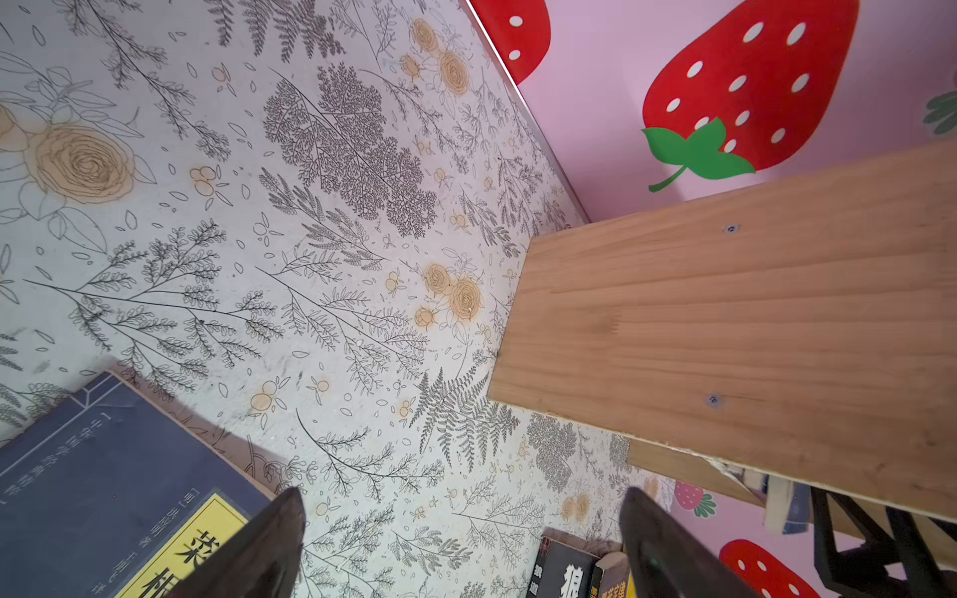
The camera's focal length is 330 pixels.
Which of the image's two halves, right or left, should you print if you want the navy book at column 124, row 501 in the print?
left

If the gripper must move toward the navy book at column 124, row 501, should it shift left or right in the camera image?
left

